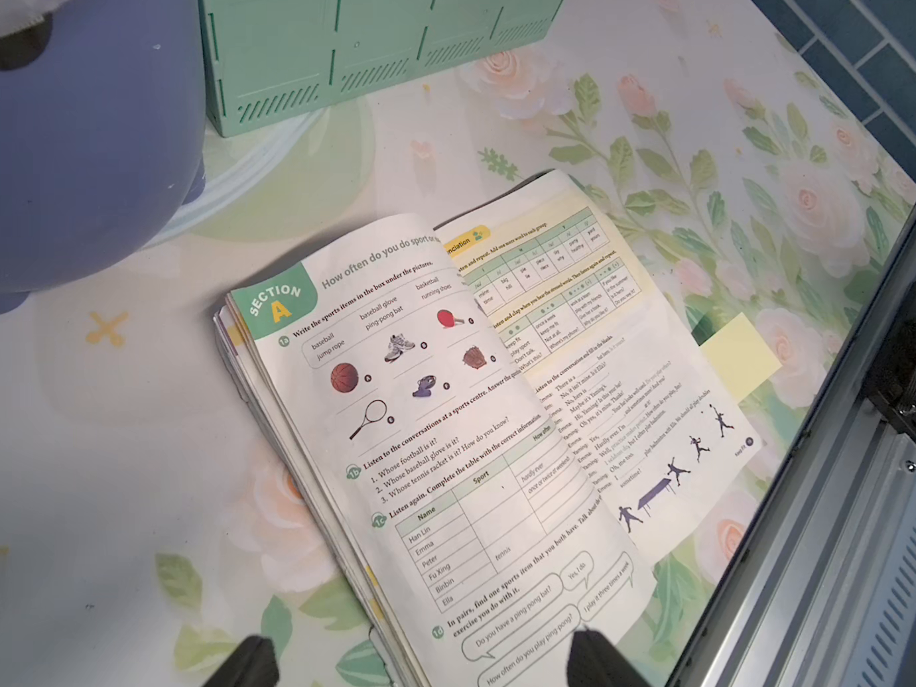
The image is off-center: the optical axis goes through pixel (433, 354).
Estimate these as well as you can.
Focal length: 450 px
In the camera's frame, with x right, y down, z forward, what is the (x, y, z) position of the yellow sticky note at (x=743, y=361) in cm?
[25.4, -0.8, 35.7]

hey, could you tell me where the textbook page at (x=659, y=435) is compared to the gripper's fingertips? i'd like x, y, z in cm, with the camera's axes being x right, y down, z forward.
[16.4, -0.8, 22.0]

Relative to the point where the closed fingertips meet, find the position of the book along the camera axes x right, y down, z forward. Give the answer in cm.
[4.9, -1.6, 17.0]

